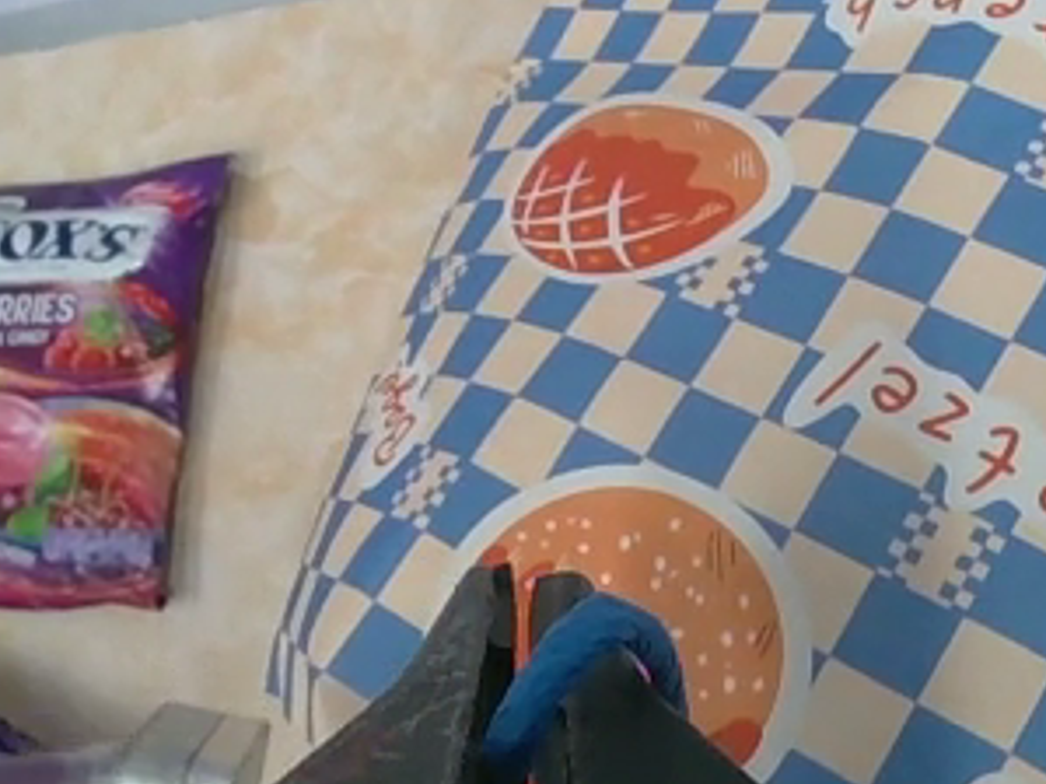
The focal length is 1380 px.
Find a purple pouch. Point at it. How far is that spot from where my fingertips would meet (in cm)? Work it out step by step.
Where the fingertips would meet: pixel (531, 586), depth ≈ 14.9 cm
Purple pouch: pixel (43, 432), depth ≈ 47.1 cm
Forward = object depth − fingertip depth = 47.1 − 14.9 = 32.2 cm
Right of the fingertips ≈ -17.6 cm
Down from the fingertips ≈ -0.9 cm
Total distance = √(forward² + right² + down²) = √(32.2² + (-17.6)² + (-0.9)²) = 36.7 cm
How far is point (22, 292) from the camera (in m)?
0.486
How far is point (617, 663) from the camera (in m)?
0.111
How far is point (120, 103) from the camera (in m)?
0.531
